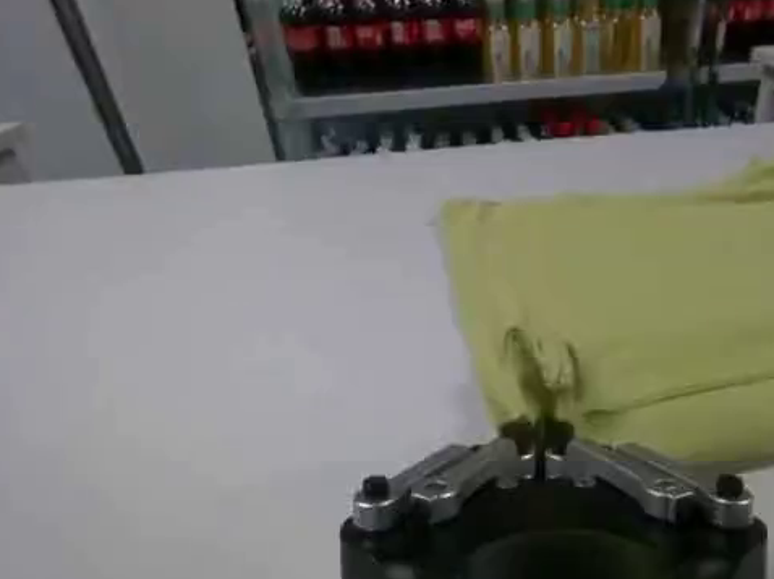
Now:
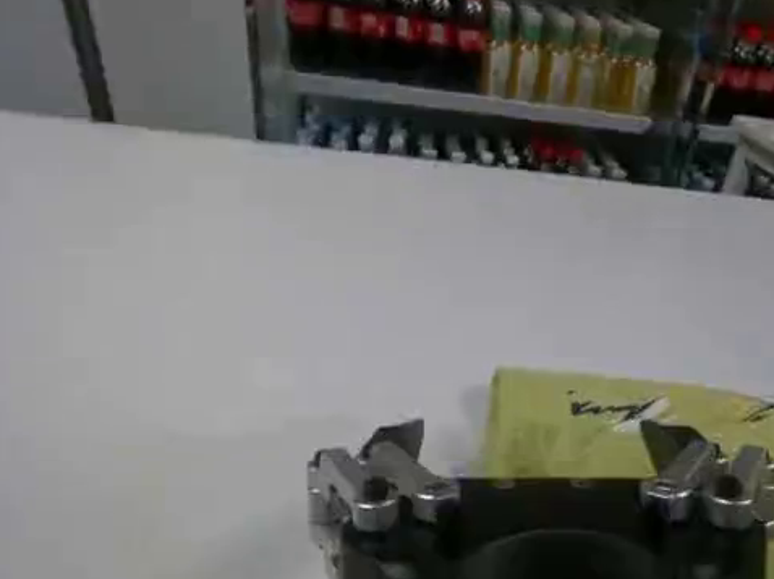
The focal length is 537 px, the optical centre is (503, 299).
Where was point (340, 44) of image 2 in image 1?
[341, 62]
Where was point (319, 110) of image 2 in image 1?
[334, 133]
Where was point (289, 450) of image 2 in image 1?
[354, 447]
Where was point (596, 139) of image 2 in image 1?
[613, 105]
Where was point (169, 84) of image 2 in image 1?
[191, 138]
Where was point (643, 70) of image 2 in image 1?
[648, 22]
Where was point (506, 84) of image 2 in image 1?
[510, 68]
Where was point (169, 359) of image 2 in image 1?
[224, 379]
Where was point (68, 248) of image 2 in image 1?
[116, 292]
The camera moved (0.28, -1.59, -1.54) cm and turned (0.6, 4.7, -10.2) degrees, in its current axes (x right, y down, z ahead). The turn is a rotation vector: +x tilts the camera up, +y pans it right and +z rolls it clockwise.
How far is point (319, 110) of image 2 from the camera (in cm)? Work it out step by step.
Same point in image 1: (334, 133)
Lens distortion: small
With the camera's turn undone = (334, 133) rotated by (-0.6, -4.7, 10.2) degrees = (318, 103)
Disparity in y = 103 - 110 = -7 px, too small to triangulate
Depth ≈ 146.5 cm
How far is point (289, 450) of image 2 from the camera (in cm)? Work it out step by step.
Same point in image 1: (354, 447)
Lens distortion: small
With the camera's turn undone = (354, 447) rotated by (-0.6, -4.7, 10.2) degrees = (280, 424)
Disparity in y = 424 - 450 = -26 px
Pixels from centre = 424 - 299 = 125 px
Depth = (focal length × move down - pixels from centre × move ahead) / disparity = (537 × (-1.59) - 125 × (-1.54)) / (-26) = (-853.83 - (-192.5)) / (-26) = -661.33 / (-26) = 25.4 cm
